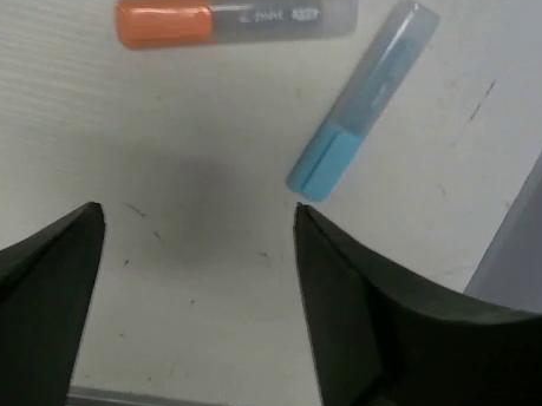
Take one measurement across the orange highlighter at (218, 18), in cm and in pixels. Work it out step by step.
Physical span ≈ 12.1 cm
Edges: (116, 23), (356, 13)
Span in pixels = √((356 - 116)² + (23 - 13)²) = 240 px
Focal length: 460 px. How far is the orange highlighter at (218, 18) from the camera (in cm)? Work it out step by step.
Depth = focal length · physical span / span in pixels = 460 · 12.1 / 240 = 23.2 cm
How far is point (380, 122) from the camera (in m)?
0.265
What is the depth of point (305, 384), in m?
0.338
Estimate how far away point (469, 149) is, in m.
0.277
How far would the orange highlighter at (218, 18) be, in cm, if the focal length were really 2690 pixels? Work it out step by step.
Depth = focal length · physical span / span in pixels = 2690 · 12.1 / 240 = 135.6 cm
